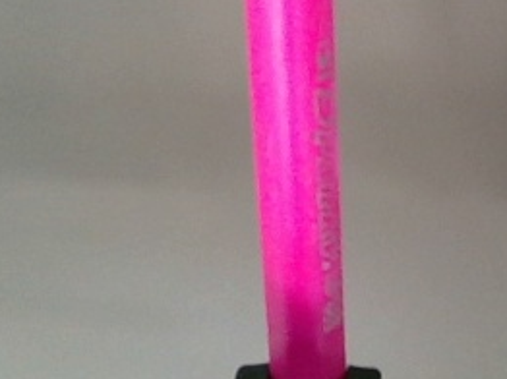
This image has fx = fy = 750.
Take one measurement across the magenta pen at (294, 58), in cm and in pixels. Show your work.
True size ≈ 1.5 cm
Edges: (250, 60), (336, 57)
Apparent size = √((336 - 250)² + (60 - 57)²) = 86 px
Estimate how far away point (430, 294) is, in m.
0.313
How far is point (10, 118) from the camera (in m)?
0.291
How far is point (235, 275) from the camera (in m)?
0.321
